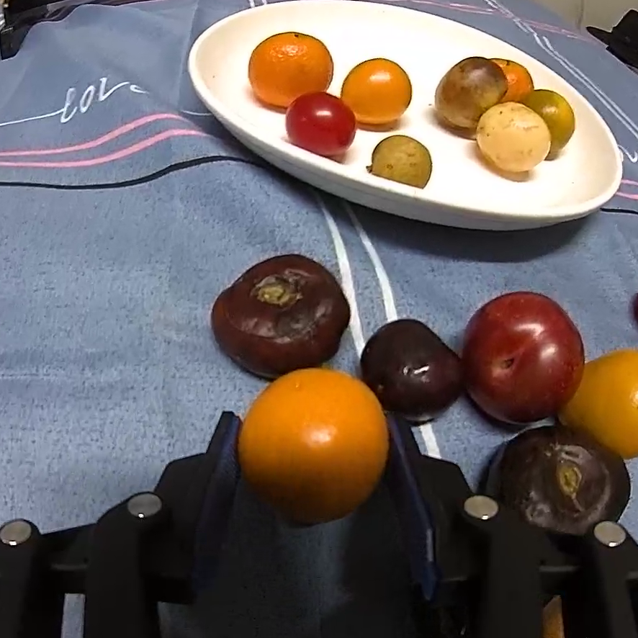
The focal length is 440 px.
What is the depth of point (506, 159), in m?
0.198
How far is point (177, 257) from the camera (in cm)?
15.9
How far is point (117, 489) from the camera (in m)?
0.109
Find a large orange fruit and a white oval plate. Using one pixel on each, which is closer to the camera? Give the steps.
Large orange fruit: pixel (313, 436), depth ≈ 9.4 cm
White oval plate: pixel (569, 186), depth ≈ 20.8 cm
Compare the depths: 9.4 < 20.8
Answer: large orange fruit
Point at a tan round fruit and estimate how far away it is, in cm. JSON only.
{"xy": [513, 137], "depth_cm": 18.9}
